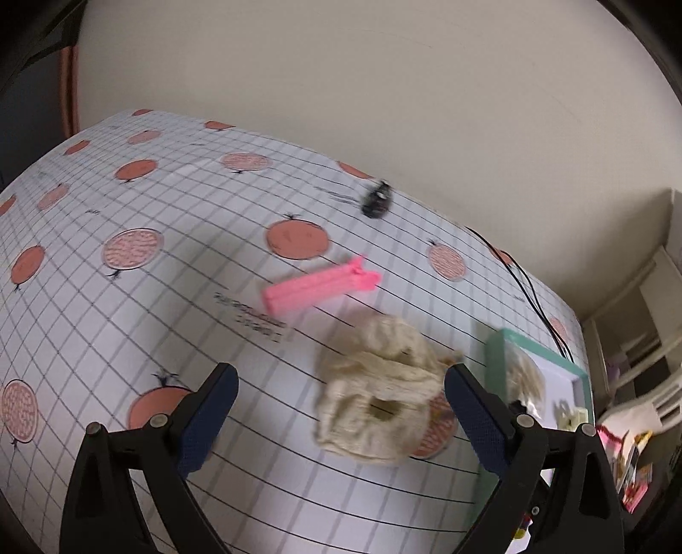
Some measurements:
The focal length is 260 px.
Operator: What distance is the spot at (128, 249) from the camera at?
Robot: 20.1 cm.
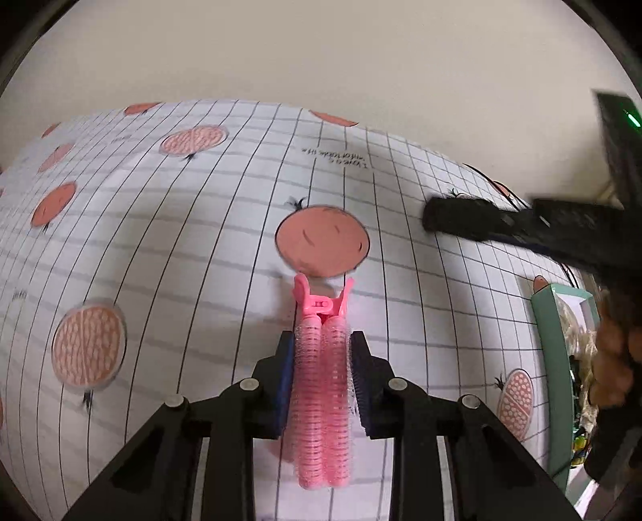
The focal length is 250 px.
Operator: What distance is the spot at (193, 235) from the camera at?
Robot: 15.3 cm.
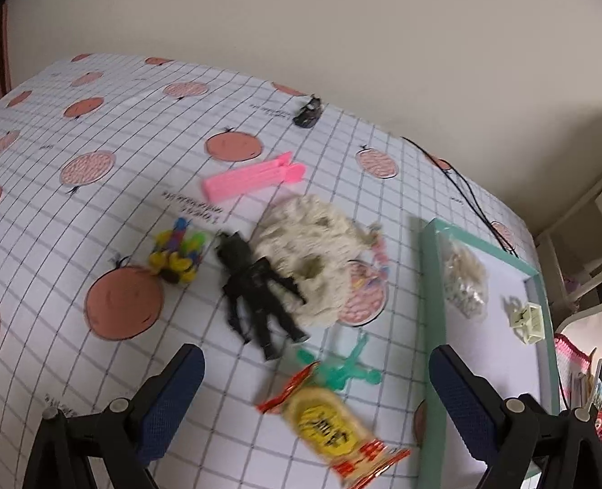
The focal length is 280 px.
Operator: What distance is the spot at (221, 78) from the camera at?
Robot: 42.0 cm.
